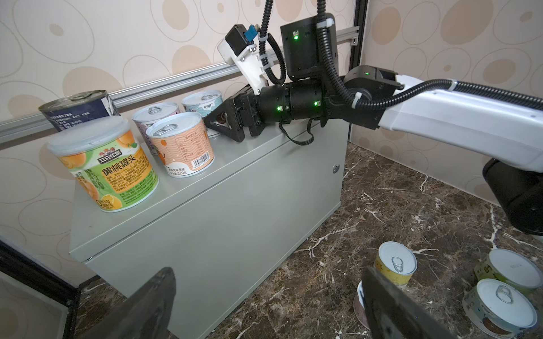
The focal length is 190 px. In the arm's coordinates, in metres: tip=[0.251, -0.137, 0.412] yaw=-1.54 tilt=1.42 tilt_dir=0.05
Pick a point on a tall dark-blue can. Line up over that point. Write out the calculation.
Tall dark-blue can: pixel (66, 112)
Going straight down, the gripper lands: below the picture
Error right in the picture ≈ -0.239 m
Error up in the picture ≈ 0.182 m
Picture right, in the arm's axes = (cos(yaw), sin(yaw)) = (cos(-1.54), sin(-1.54)) = (0.031, -1.000)
Picture up, in the arm's axes = (-sin(yaw), cos(yaw)) = (1.000, 0.031)
Move = error right * picture right + error up * picture up = -0.239 * (0.031, -1.000) + 0.182 * (1.000, 0.031) = (0.175, 0.245) m
Goal = tip + move = (0.251, -0.137) + (0.175, 0.245) = (0.426, 0.108) m
Distance to move = sqrt(0.175^2 + 0.245^2) = 0.301 m
Lined up already (within 0.02 m)? 0.301 >= 0.02, so no
